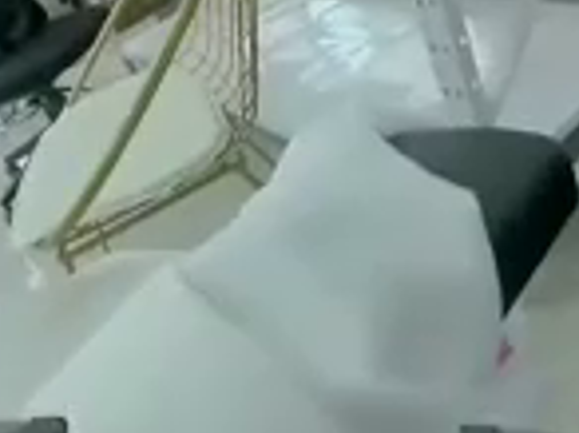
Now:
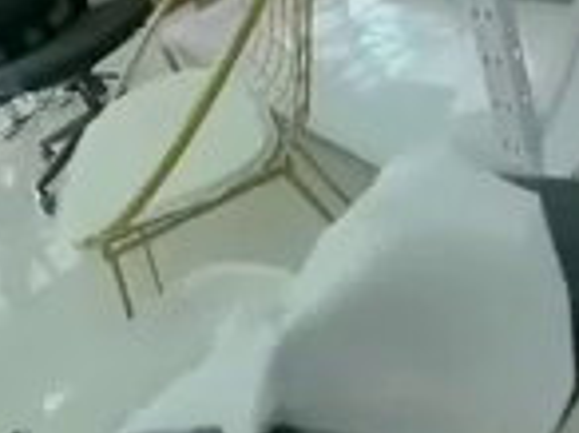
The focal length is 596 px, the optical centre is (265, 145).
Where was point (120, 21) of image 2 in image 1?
[80, 34]
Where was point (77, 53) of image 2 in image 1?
[37, 67]
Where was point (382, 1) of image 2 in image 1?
[341, 4]
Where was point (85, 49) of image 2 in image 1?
[45, 63]
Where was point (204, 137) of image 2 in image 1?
[147, 131]
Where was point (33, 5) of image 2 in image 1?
out of view
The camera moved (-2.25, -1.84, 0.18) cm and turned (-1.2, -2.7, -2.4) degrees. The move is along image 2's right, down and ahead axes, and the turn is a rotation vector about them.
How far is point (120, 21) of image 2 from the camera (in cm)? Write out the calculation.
Same point in image 1: (80, 34)
Lens distortion: small
With the camera's turn undone = (80, 34) rotated by (1.2, 2.7, 2.4) degrees = (115, 16)
Shift in x = 115 − 120 = -5 px, too small to triangulate
Estimated depth ≈ 171.7 cm
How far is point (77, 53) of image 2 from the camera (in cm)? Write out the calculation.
Same point in image 1: (37, 67)
Lens distortion: too large to triangulate
Estimated depth ≈ 164.1 cm
